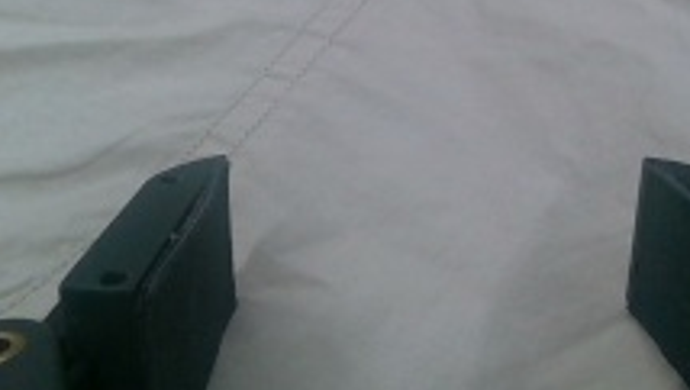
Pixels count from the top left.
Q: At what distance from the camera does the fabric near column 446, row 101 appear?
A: 12.9 cm.
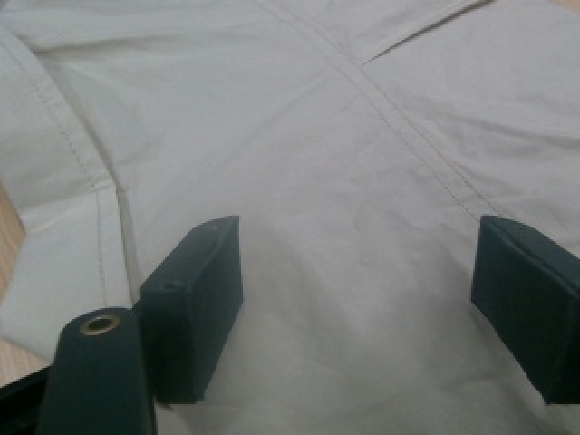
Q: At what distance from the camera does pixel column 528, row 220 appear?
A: 11.3 cm.
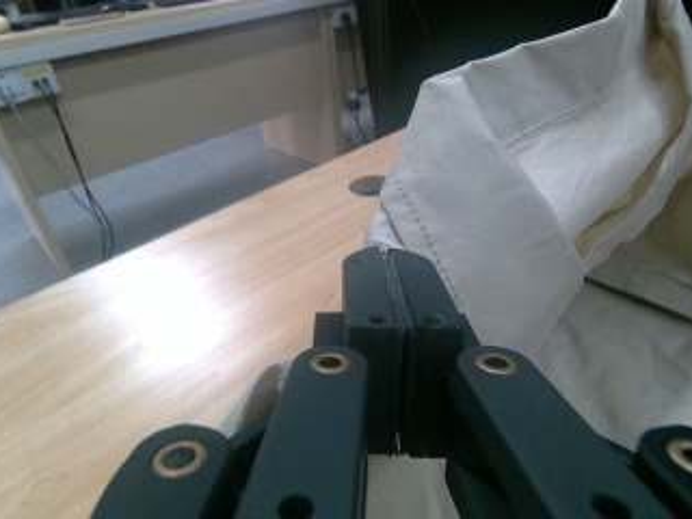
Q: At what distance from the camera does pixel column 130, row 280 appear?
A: 37.2 cm.
